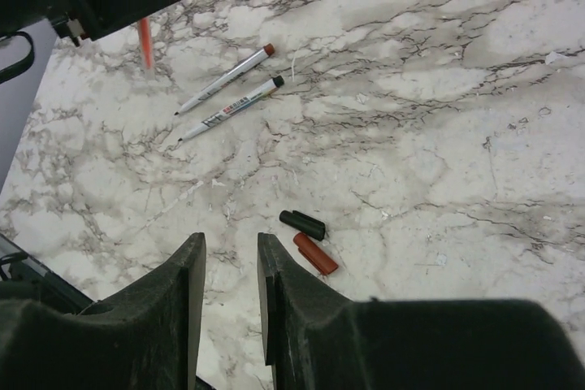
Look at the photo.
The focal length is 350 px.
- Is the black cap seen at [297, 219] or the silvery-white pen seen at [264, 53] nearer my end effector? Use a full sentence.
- Weighing the black cap seen at [297, 219] against the silvery-white pen seen at [264, 53], the one closer to the hand is the black cap.
